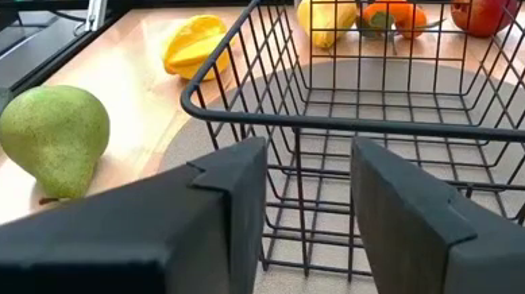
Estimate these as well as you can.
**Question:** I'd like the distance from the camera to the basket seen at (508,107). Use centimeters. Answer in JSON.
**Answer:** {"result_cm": 43}

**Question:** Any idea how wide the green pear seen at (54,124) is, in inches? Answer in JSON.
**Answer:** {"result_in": 3}

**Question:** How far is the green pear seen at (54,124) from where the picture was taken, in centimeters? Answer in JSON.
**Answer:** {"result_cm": 34}

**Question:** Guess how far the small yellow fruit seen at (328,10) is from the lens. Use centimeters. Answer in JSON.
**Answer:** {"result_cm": 52}

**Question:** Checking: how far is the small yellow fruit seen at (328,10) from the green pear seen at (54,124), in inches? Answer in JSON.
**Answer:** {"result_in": 13}

